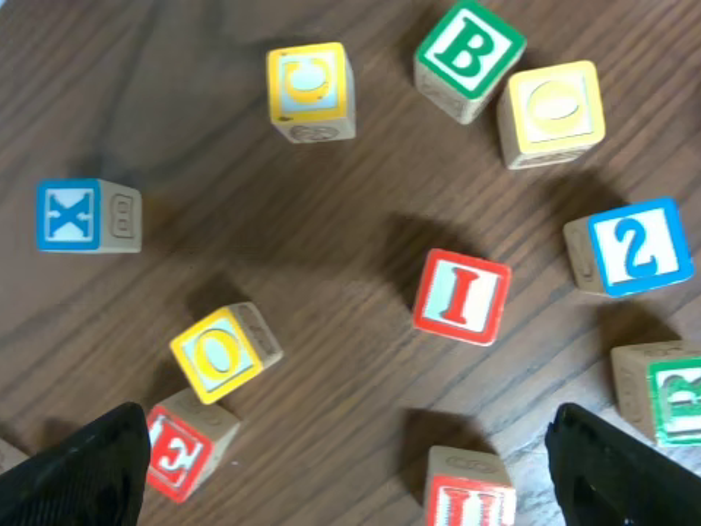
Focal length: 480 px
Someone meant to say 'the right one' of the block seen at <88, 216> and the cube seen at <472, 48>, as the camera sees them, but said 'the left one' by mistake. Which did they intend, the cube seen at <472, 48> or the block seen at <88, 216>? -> The cube.
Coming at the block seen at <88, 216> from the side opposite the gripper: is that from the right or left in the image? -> Left.
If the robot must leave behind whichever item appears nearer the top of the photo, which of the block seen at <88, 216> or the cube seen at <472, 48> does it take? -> The block.
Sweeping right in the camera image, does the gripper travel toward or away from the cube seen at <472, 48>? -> Toward.
